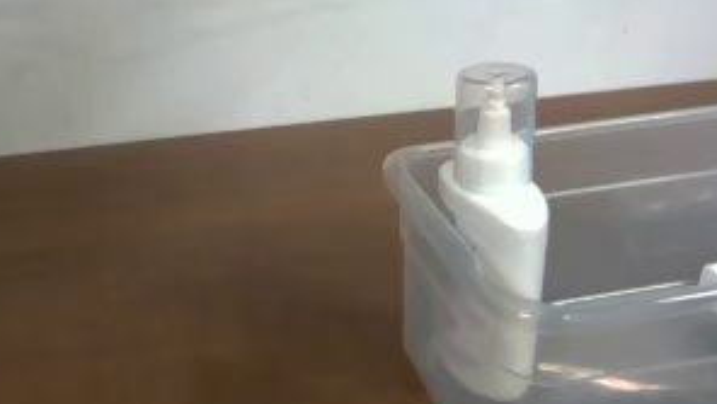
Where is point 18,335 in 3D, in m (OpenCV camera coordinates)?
(-0.179, 0.070, 0.391)

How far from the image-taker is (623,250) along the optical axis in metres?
0.41

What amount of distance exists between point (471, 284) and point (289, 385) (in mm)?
128

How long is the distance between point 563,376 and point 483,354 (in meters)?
0.03

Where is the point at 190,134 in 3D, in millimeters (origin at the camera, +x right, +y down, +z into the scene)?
(-136, -54, 621)

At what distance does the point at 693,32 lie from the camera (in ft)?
2.31

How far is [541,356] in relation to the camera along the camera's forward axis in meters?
0.26

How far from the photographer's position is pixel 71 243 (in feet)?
1.55

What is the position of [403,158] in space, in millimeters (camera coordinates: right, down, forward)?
(18, -19, 353)

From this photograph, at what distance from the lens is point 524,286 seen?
324 millimetres

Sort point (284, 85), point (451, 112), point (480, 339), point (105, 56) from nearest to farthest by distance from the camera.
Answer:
point (480, 339), point (105, 56), point (284, 85), point (451, 112)

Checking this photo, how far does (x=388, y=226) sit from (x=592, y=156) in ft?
0.50

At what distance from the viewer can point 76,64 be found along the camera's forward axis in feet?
1.87

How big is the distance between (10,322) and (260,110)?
0.943ft

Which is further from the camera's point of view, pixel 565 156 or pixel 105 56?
pixel 105 56

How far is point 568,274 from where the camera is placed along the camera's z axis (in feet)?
1.33

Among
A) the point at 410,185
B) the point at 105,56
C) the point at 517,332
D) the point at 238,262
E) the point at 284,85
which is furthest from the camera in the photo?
the point at 284,85

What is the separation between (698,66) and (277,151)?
376mm

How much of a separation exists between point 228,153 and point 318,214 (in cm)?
11.5

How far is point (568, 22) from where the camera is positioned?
66.7 centimetres

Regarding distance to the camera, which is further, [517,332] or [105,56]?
[105,56]

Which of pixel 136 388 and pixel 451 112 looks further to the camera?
pixel 451 112

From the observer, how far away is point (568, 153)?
0.38 meters
